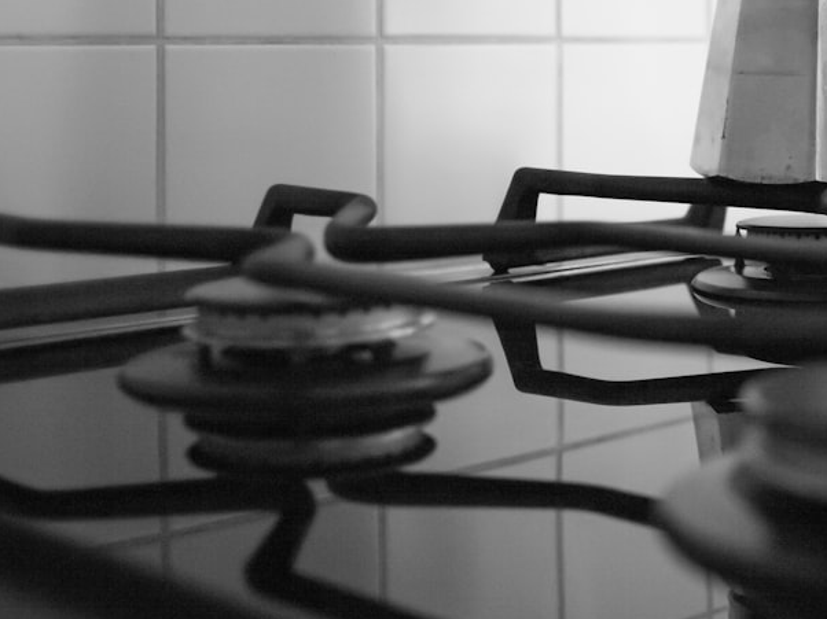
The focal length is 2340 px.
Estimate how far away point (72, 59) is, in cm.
88.7
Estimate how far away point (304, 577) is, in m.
0.57
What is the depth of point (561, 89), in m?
1.06
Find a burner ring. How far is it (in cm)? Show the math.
Location: (307, 380)
Edge pixels: (122, 386), (488, 372)
Size in the image = sqrt((488 - 122)**2 + (386 - 372)**2) = 366 px
Real size ~ 10.2 cm
Depth = focal length * real size / size in the image = 2340 * 10.2 / 366 = 65.2 cm
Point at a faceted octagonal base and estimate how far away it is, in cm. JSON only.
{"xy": [823, 88], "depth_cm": 94.1}
